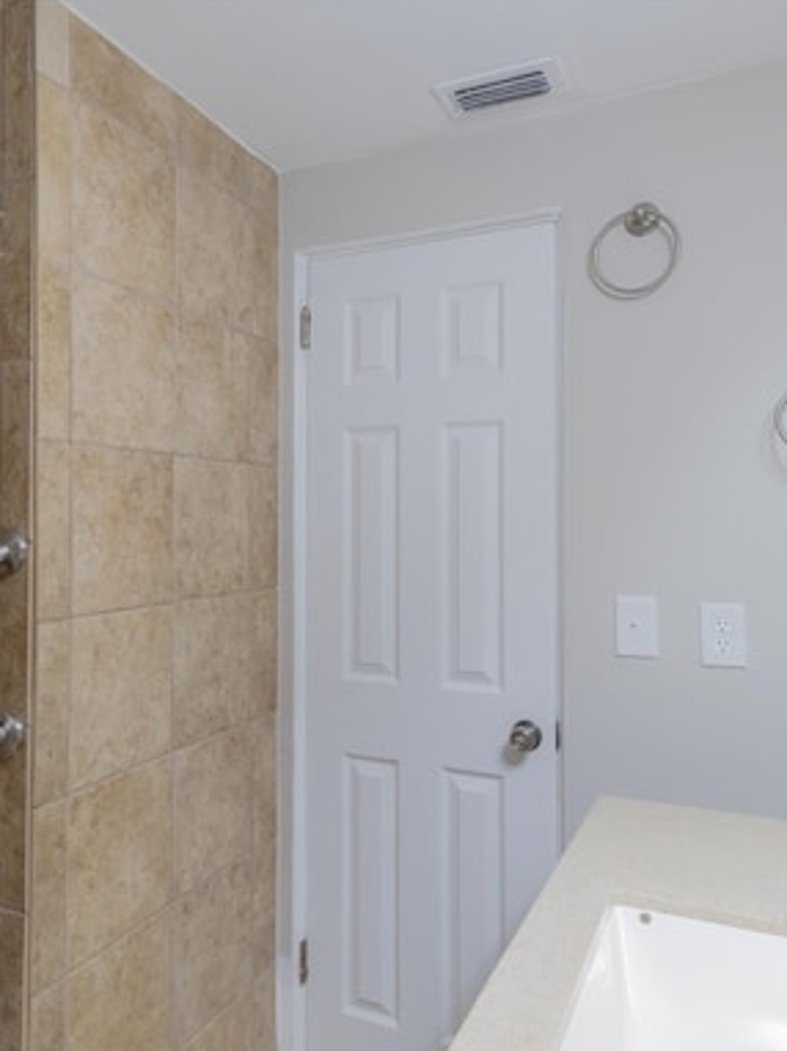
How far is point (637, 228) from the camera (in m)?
1.732
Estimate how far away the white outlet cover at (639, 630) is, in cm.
175.7
